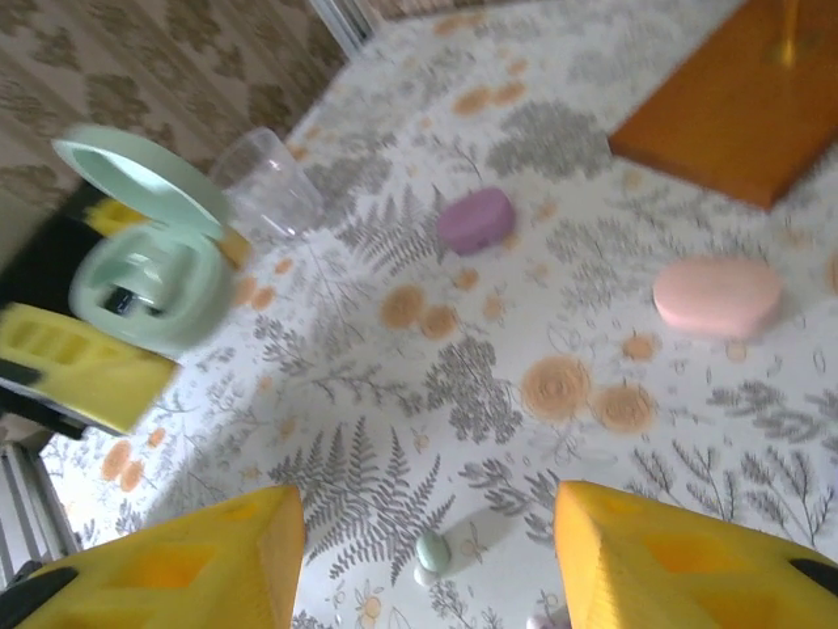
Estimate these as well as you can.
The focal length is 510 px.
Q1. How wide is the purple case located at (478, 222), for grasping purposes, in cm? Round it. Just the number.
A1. 6

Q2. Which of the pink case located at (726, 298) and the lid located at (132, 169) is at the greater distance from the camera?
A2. pink case

